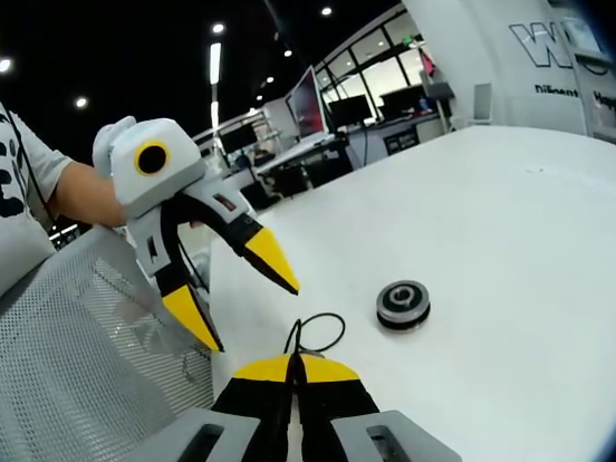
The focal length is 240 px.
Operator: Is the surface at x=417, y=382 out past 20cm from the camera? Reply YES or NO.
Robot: NO
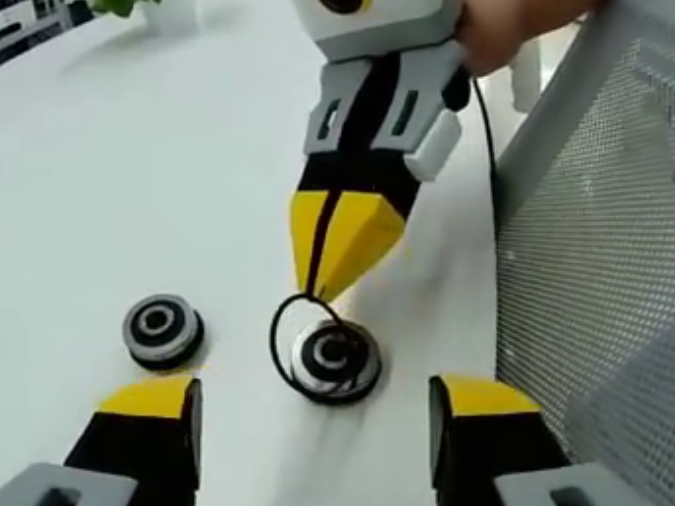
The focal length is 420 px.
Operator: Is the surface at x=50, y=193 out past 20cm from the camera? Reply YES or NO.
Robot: YES
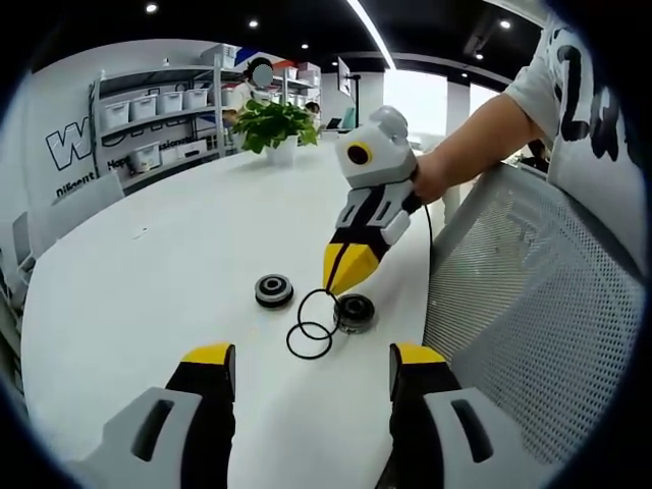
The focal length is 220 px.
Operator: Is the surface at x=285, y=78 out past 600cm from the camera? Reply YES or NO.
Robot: NO
